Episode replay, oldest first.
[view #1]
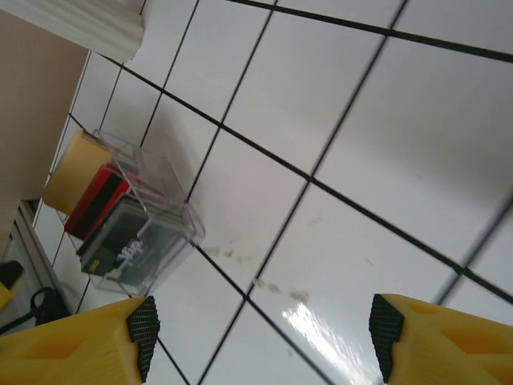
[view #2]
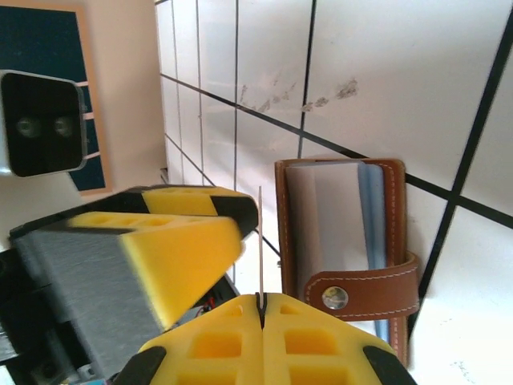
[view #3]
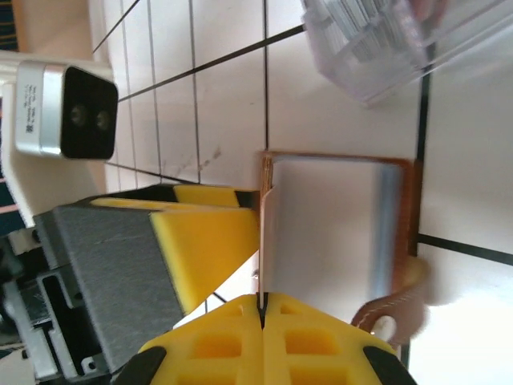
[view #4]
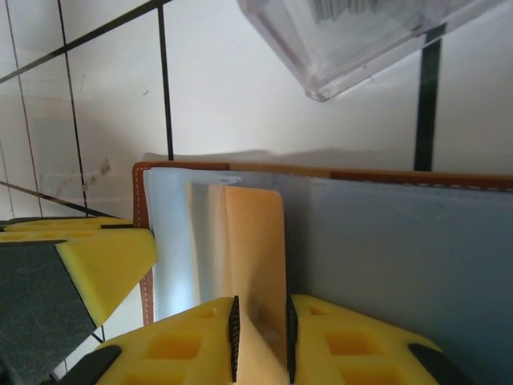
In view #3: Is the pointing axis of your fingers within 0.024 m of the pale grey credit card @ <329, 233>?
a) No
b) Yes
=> a
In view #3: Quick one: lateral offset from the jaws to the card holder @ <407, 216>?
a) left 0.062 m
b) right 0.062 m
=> b
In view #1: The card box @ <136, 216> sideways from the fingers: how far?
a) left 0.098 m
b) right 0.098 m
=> a
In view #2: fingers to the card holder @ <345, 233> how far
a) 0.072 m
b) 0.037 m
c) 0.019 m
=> a
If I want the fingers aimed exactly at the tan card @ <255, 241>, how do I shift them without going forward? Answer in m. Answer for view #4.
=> Left 0.002 m / up 0.018 m.
